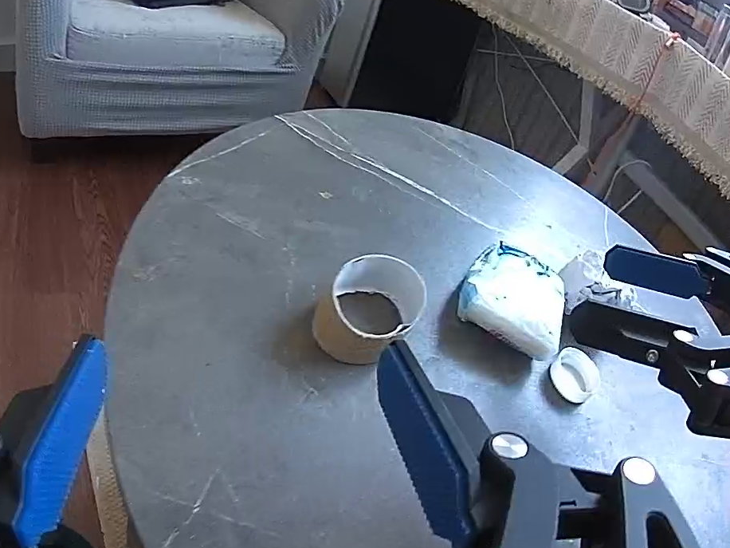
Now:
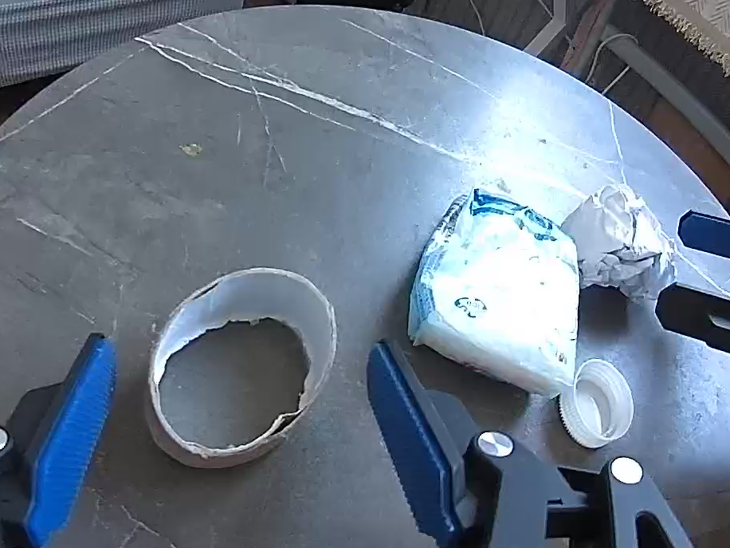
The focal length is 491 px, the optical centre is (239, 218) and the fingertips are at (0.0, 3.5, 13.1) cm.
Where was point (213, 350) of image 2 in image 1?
[349, 303]
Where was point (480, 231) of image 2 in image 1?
[503, 263]
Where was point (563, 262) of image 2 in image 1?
[555, 289]
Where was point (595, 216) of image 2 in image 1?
[578, 266]
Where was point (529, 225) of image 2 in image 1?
[533, 265]
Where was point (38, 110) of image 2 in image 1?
[217, 150]
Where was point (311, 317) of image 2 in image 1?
[409, 288]
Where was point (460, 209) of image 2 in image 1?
[490, 251]
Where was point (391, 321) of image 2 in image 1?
[448, 307]
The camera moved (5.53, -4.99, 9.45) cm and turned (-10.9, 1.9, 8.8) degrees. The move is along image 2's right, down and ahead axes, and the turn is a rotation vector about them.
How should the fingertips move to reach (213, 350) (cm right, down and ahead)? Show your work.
Match in image 1: (349, 303)
Lens distortion: small
With the camera's turn undone = (349, 303) rotated by (10.9, -1.9, -8.8) degrees = (335, 193)
Shift in y = 193 − 350 = -157 px
Pixels from centre = 193 − 218 = -25 px
Depth = (focal length × move down − pixels from centre × move ahead) ÷ shift = (491 × (-4.99) − (-25) × 9.45) ÷ (-157) = (-2450.09 − (-236.25)) ÷ (-157) = -2213.84 ÷ (-157) = 14.1 cm
Right of the camera = (x − centre x) × depth ÷ focal length = (213 − 239) × 14.1 ÷ 491 = -0.7 cm
Down from the camera = (y − centre y) × depth ÷ focal length = (350 − 218) × 14.1 ÷ 491 = 3.8 cm
Offset = (right, down, depth) − fingertips = (-0.7, 3.8, 14.1) − (0.0, 3.5, 13.1) = (-0.7, 0.3, 1.0) cm
Between the fingers? maybe
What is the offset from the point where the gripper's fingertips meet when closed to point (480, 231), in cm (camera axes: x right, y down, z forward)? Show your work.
Match in image 1: (503, 263)
Lens distortion: significant, but it mostly cancels in the depth
With the camera's turn undone = (503, 263) rotated by (10.9, -1.9, -8.8) degrees = (481, 130)
Shift in y = 130 − 231 = -101 px
Pixels from centre = 130 − 218 = -88 px
Depth = (focal length × move down − pixels from centre × move ahead) ÷ shift = (491 × (-4.99) − (-88) × 9.45) ÷ (-101) = (-2450.09 − (-831.6)) ÷ (-101) = -1618.49 ÷ (-101) = 16.0 cm
Right of the camera ≈ 8.6 cm
Down from the camera ≈ 0.5 cm
Offset = (right, down, depth) − fingertips = (8.6, 0.5, 16.0) − (0.0, 3.5, 13.1) = (8.6, -3.0, 2.9) cm
Between the fingers? no
